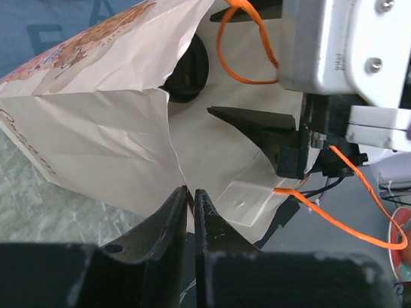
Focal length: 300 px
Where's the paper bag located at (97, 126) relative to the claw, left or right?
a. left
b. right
a. left
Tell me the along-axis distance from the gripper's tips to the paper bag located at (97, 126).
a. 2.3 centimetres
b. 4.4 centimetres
b. 4.4 centimetres
